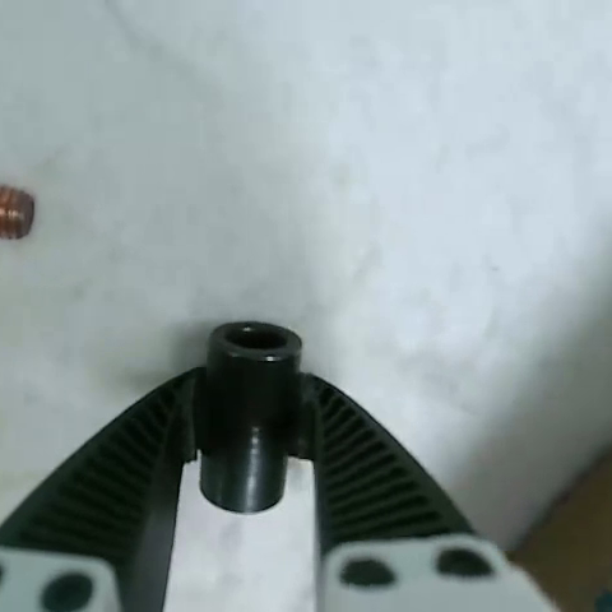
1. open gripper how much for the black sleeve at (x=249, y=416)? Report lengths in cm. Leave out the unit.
2.1
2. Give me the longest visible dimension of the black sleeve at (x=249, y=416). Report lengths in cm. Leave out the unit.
4.2
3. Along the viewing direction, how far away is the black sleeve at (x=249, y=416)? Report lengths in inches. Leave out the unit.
4.6
